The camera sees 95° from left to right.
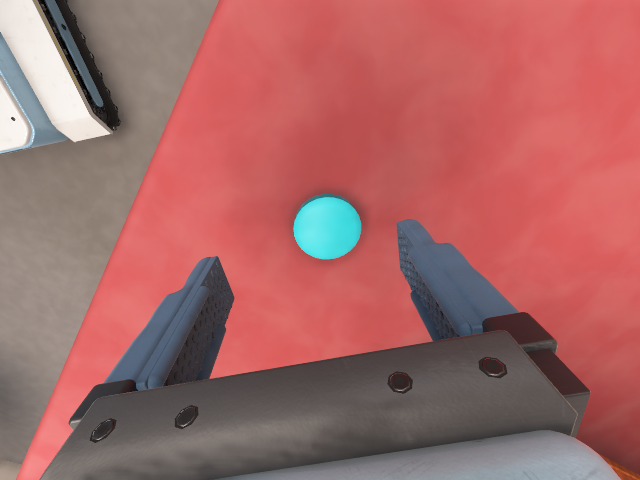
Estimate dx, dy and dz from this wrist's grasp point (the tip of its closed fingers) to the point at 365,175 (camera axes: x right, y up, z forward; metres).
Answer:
(0.033, 0.052, 0.028)

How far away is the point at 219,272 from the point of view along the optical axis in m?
0.147

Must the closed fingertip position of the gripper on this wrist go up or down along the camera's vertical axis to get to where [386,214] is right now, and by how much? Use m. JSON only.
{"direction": "up", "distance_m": 0.028}

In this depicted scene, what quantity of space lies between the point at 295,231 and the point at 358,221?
4.1 cm

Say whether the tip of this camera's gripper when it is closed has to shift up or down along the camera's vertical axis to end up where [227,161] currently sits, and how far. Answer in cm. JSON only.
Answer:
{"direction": "up", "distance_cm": 5.8}

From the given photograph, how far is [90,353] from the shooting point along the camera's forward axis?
0.236 metres

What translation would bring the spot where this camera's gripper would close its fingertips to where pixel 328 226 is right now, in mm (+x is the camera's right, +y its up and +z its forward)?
(10, 20, 31)

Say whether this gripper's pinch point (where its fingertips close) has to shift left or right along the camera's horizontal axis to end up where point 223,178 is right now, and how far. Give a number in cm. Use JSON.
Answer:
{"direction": "left", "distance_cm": 5.5}

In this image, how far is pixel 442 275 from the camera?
0.100 m

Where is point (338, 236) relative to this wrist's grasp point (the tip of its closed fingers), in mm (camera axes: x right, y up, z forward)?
(17, 14, 35)

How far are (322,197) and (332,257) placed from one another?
4.2cm

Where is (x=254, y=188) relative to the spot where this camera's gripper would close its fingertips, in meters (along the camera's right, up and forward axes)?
(-0.036, 0.044, 0.029)

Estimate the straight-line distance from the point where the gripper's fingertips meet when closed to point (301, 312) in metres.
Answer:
0.086

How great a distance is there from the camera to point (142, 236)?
0.193 meters

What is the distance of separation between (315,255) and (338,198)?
0.041m

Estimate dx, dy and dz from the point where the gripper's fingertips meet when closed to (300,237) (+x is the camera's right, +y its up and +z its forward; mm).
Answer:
(-8, 13, 34)

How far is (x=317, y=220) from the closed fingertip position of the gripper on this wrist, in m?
0.038

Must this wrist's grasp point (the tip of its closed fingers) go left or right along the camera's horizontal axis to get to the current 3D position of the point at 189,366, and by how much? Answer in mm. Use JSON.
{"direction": "left", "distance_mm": 42}

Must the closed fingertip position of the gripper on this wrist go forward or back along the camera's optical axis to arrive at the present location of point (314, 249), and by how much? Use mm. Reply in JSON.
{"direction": "forward", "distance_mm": 38}

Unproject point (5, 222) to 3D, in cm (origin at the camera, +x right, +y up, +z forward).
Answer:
(-103.8, 5.8, 96.1)
